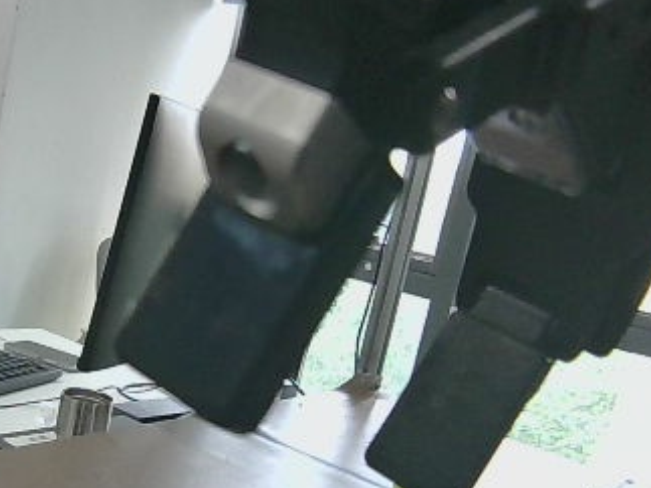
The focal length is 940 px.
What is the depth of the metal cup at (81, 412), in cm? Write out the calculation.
Physical span ≈ 5.6 cm
Opposite edges: (57, 412), (109, 412)
Span in the image = 109 - 57 = 52 px
Distance from the camera = focal length × physical span / span in the image = 940 × 5.6 / 52 = 101.2 cm
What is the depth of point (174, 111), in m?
1.05
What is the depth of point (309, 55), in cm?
15.0
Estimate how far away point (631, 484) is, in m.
1.20
